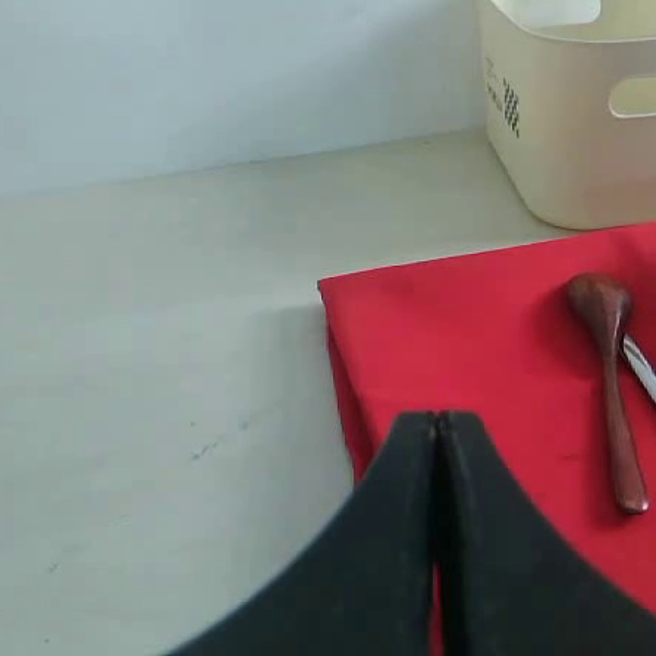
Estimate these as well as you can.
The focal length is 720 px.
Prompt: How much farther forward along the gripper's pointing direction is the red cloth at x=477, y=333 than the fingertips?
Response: 28.6 centimetres

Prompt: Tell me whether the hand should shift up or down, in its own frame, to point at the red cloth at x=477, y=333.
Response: down

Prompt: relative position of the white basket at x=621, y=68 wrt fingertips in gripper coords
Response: right by 11.4 centimetres, then up by 3.2 centimetres, then forward by 36.6 centimetres

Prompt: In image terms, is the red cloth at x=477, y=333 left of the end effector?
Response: no

